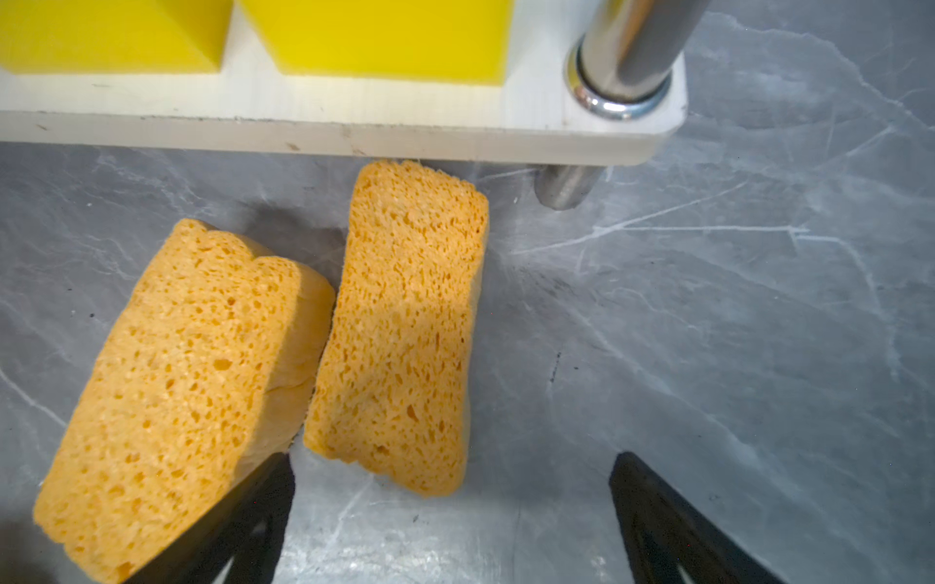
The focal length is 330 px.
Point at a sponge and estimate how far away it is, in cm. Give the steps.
Position in the image: (391, 410)
Edge pixels: (335, 311), (471, 339)
Size in pixels = √((471 - 335)² + (339 - 311)²) = 139 px
Actual size ≈ 5.1 cm
Depth = focal length · actual size / size in pixels = 330 · 5.1 / 139 = 12.1 cm
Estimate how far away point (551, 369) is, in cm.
14.5
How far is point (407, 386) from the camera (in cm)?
11.8
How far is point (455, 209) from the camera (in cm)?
13.0
